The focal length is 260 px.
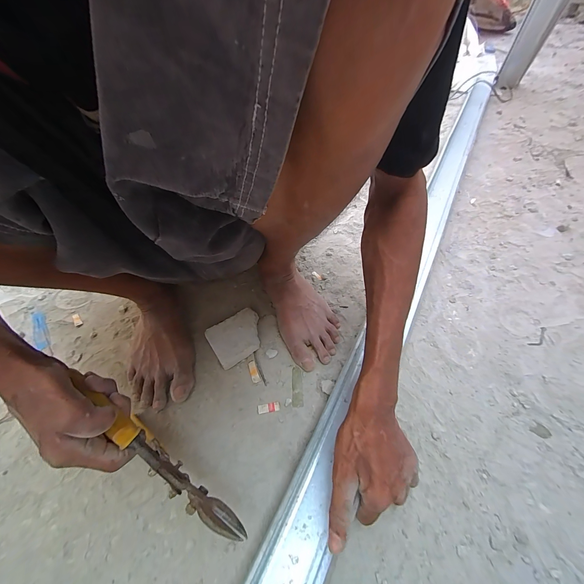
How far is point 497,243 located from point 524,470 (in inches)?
16.73

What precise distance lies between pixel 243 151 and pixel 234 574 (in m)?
0.403

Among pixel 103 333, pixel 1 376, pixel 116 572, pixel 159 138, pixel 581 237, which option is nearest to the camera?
pixel 159 138

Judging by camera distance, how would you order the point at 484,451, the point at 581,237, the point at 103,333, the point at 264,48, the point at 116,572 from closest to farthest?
1. the point at 264,48
2. the point at 116,572
3. the point at 484,451
4. the point at 103,333
5. the point at 581,237

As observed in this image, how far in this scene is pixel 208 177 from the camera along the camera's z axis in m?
0.166

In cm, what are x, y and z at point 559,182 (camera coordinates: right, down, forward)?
(67.9, -27.5, 66.1)

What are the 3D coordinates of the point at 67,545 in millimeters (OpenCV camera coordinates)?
(-256, 290, 297)

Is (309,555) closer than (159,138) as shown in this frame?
No

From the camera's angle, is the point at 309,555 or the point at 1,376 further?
the point at 309,555

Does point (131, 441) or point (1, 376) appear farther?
point (131, 441)

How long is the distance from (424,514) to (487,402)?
0.570 ft

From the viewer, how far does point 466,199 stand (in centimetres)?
65.3

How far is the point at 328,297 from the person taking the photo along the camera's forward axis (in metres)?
0.489

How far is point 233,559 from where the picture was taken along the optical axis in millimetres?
284

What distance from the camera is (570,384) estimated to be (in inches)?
14.85

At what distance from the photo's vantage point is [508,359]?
40.2cm

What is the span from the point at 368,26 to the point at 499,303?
0.530m

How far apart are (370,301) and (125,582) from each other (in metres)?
0.403

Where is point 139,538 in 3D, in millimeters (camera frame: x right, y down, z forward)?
(-174, 283, 298)

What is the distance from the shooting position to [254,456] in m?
0.346

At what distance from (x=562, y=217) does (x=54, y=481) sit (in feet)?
3.365

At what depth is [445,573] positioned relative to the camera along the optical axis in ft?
0.890

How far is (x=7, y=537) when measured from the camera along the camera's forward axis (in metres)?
0.303
